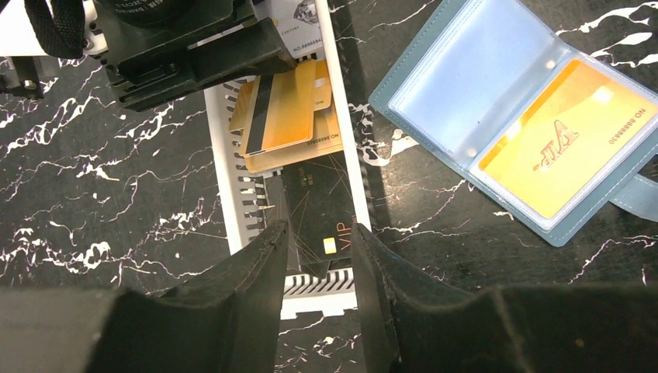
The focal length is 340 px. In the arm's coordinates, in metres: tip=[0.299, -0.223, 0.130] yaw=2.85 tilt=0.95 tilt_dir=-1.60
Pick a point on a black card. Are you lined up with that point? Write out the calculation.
Black card: at (316, 182)
Spot straight below the gripper: (369, 217)
Gap right in the picture ≈ -0.037 m
Gap up in the picture ≈ 0.026 m
Picture right, in the arm's axes = (cos(yaw), sin(yaw)) = (cos(2.85), sin(2.85)) = (-0.958, 0.287)
Picture up, in the arm's axes = (-sin(yaw), cos(yaw)) = (-0.287, -0.958)
Move = gap right * picture right + gap up * picture up = -0.037 * (-0.958, 0.287) + 0.026 * (-0.287, -0.958) = (0.028, -0.036) m
New position = tip + move = (0.299, -0.223) + (0.028, -0.036) = (0.327, -0.259) m
Distance to move = sqrt(0.028^2 + (-0.036)^2) = 0.046 m
Lined up (within 0.02 m)? 0.046 >= 0.02, so no
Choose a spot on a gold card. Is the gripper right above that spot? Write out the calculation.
Gold card: at (588, 114)
Spot straight below the gripper: (369, 217)
Gap right in the picture ≈ 0.137 m
Gap up in the picture ≈ 0.065 m
Picture right, in the arm's axes = (cos(yaw), sin(yaw)) = (cos(2.85), sin(2.85)) = (-0.958, 0.287)
Picture up, in the arm's axes = (-sin(yaw), cos(yaw)) = (-0.287, -0.958)
Move = gap right * picture right + gap up * picture up = 0.137 * (-0.958, 0.287) + 0.065 * (-0.287, -0.958) = (-0.150, -0.023) m
New position = tip + move = (0.299, -0.223) + (-0.150, -0.023) = (0.149, -0.246) m
Distance to move = sqrt((-0.150)^2 + (-0.023)^2) = 0.152 m
Lined up (within 0.02 m)? 0.152 >= 0.02, so no
